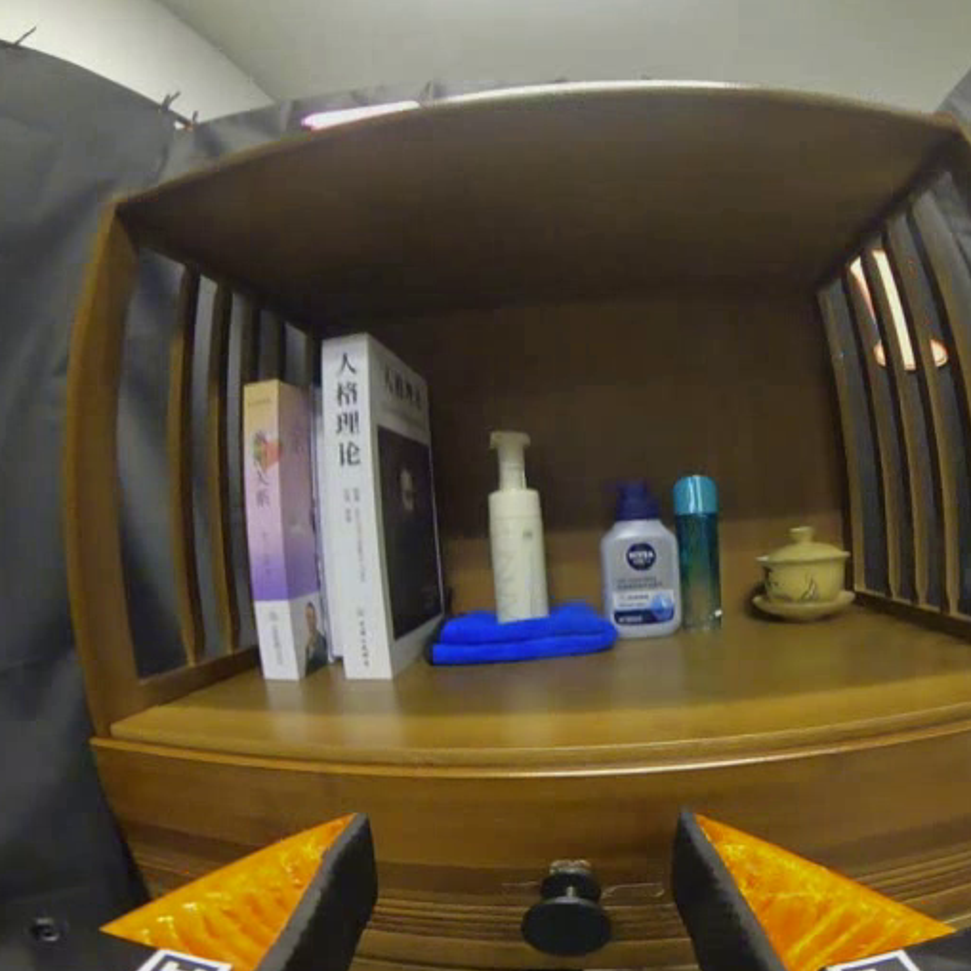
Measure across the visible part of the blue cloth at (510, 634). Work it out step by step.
Real size: about 12.8 cm
Edge pixels: (436, 641), (612, 626)
Size in the image = sqrt((612 - 436)^2 + (641 - 626)^2) = 177 px
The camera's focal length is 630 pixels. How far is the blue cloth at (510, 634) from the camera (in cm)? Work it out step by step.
Depth = focal length * real size / size in the image = 630 * 12.8 / 177 = 45.6 cm
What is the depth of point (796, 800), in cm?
23.7
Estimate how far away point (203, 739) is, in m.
0.278
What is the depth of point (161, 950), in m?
0.066
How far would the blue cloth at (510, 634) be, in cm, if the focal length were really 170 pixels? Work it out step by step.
Depth = focal length * real size / size in the image = 170 * 12.8 / 177 = 12.3 cm
